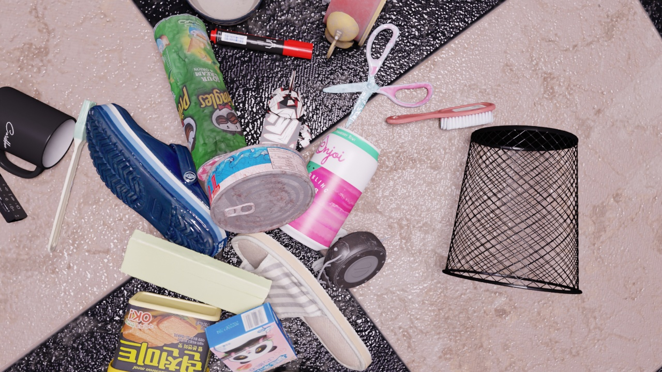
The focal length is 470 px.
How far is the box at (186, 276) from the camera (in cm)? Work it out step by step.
Opposite edges: (125, 250), (264, 302)
Real span across the line of sight ~ 19.8 cm
Span in the image = sqrt((264 - 125)**2 + (302 - 250)**2) = 148 px
Depth = focal length * real span / span in the image = 470 * 19.8 / 148 = 62.9 cm
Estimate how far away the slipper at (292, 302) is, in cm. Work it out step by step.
Opposite edges: (248, 234), (356, 370)
Real span across the line of sight ~ 24.6 cm
Span in the image = sqrt((356 - 248)**2 + (370 - 234)**2) = 174 px
Depth = focal length * real span / span in the image = 470 * 24.6 / 174 = 66.4 cm
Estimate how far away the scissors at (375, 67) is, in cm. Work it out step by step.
Opposite edges: (347, 127), (423, 82)
Real span across the line of sight ~ 13.4 cm
Span in the image = sqrt((423 - 347)**2 + (127 - 82)**2) = 88 px
Depth = focal length * real span / span in the image = 470 * 13.4 / 88 = 71.6 cm
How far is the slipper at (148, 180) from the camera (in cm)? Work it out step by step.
Opposite edges: (87, 117), (227, 236)
Real span across the line of sight ~ 25.1 cm
Span in the image = sqrt((227 - 87)**2 + (236 - 117)**2) = 184 px
Depth = focal length * real span / span in the image = 470 * 25.1 / 184 = 64.1 cm
